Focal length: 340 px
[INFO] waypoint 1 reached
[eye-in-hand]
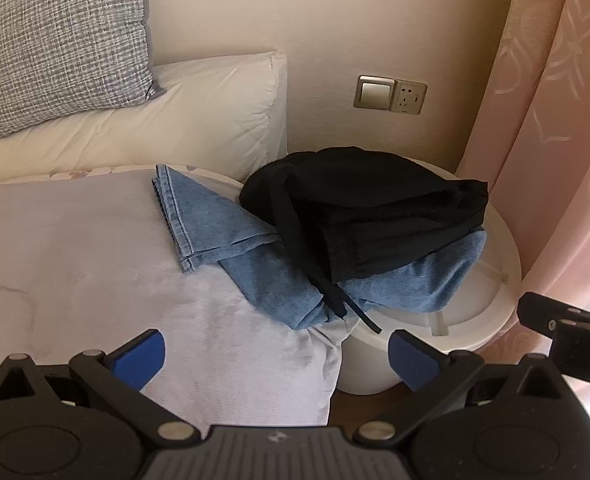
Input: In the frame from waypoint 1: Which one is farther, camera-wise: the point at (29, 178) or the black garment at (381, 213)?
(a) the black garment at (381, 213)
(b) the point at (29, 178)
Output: b
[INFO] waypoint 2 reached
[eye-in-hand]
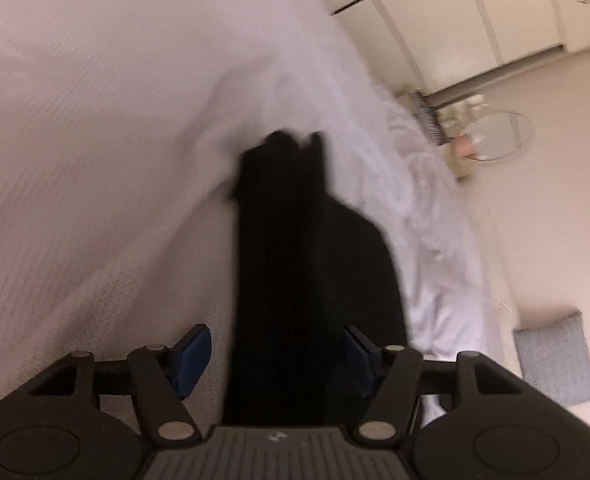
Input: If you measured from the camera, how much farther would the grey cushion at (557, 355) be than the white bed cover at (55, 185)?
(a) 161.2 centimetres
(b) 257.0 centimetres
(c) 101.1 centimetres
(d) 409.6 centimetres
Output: c
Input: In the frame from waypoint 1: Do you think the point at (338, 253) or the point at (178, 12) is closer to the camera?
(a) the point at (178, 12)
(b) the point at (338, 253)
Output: b
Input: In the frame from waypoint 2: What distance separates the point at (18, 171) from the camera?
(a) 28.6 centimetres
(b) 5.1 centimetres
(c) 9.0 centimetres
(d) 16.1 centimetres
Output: c
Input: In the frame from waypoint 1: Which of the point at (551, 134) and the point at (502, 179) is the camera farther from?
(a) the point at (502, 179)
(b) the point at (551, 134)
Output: a
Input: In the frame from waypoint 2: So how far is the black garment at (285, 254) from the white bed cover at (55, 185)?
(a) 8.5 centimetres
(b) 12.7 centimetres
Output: b
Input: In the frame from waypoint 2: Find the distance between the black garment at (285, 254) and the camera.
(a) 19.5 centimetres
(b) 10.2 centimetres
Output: a
